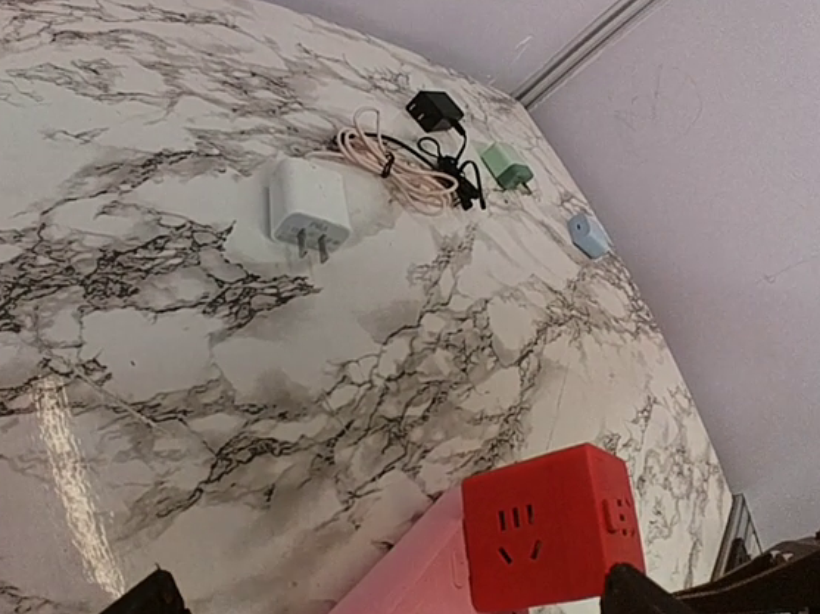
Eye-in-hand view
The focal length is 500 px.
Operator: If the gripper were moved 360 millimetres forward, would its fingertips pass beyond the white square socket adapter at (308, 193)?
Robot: Yes
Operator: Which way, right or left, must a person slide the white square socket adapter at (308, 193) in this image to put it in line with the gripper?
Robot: Right
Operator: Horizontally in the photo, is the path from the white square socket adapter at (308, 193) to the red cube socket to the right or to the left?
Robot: Right
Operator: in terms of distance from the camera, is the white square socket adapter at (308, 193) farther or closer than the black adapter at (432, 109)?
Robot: Closer
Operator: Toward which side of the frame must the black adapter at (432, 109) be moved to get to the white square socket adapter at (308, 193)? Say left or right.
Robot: Left
